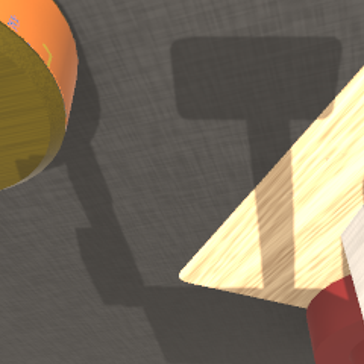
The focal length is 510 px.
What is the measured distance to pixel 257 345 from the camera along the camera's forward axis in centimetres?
36.7

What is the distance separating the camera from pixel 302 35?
16.5cm

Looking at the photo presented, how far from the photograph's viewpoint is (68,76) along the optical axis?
0.497 ft

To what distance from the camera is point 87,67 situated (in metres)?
0.174

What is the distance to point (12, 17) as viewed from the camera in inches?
5.01

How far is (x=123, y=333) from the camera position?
35.2 cm

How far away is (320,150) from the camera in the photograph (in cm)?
21.0

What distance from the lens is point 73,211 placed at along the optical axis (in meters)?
0.243

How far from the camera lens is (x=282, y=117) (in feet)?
0.641
